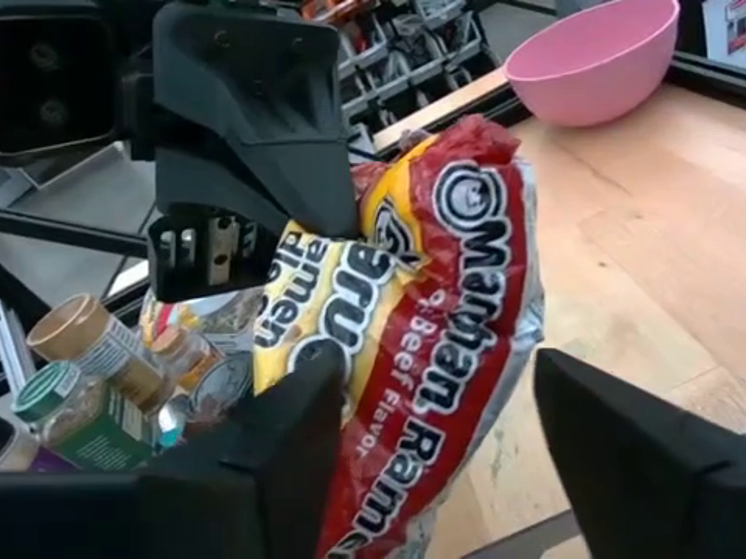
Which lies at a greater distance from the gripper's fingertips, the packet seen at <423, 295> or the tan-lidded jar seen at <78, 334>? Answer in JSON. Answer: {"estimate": "tan-lidded jar"}
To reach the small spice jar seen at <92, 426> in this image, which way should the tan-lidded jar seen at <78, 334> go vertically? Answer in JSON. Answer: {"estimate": "down"}
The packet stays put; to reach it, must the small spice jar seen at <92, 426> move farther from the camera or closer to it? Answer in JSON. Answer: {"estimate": "closer"}
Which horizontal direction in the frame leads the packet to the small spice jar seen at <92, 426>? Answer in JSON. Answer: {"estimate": "left"}
